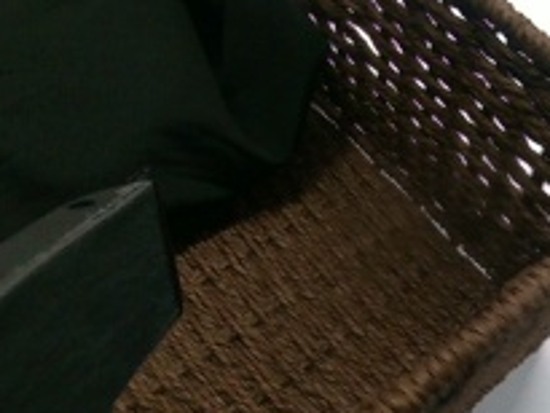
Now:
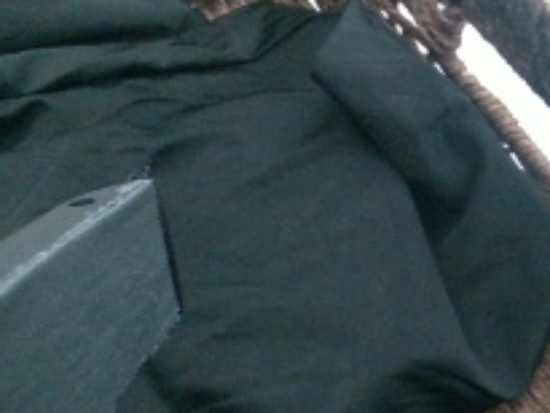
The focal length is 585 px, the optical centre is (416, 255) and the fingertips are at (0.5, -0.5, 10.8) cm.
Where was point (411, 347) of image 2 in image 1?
[175, 110]
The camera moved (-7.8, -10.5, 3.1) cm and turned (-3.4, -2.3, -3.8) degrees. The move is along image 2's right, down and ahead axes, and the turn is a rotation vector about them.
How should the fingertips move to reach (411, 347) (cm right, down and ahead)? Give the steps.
In image 1: (175, 110)
Lens distortion: small
With the camera's turn undone = (175, 110) rotated by (3.4, 2.3, 3.8) degrees = (209, 60)
Disparity in y = 60 - 347 = -287 px
Pixels from centre = 60 - 255 = -195 px
Depth = (focal length × move down - pixels from centre × move ahead) / disparity = (585 × (-10.5) - (-195) × 3.1) / (-287) = (-6142.5 - (-604.5)) / (-287) = -5538 / (-287) = 19.3 cm
Right of the camera = (x - centre x) × depth / focal length = (411 - 416) × 19.3 / 585 = -0.2 cm
Down from the camera = (y - centre y) × depth / focal length = (347 - 255) × 19.3 / 585 = 3.0 cm
Offset = (right, down, depth) - fingertips = (-0.2, 3.0, 19.3) - (0.5, -0.5, 10.8) = (-0.7, 3.5, 8.5) cm
Between the fingers? no
